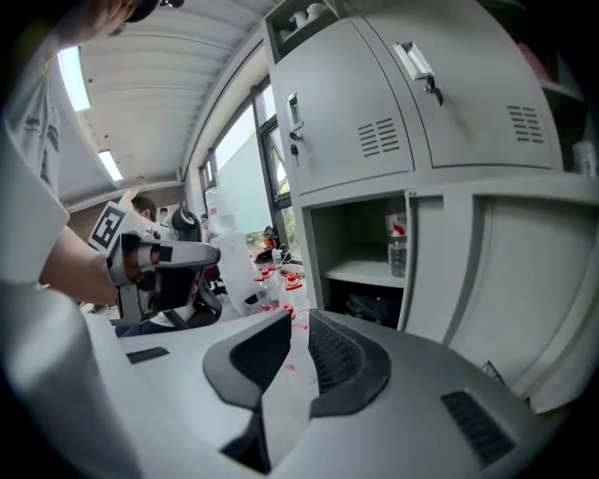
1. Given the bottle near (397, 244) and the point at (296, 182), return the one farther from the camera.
The point at (296, 182)
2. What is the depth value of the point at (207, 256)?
Roughly 16.1 centimetres
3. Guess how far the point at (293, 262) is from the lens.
Roughly 145.2 centimetres
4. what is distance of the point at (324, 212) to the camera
Roughly 47.0 centimetres
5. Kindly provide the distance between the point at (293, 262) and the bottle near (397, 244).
Roughly 121.1 centimetres
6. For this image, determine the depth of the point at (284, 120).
Roughly 31.0 centimetres
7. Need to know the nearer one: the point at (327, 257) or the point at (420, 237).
The point at (420, 237)
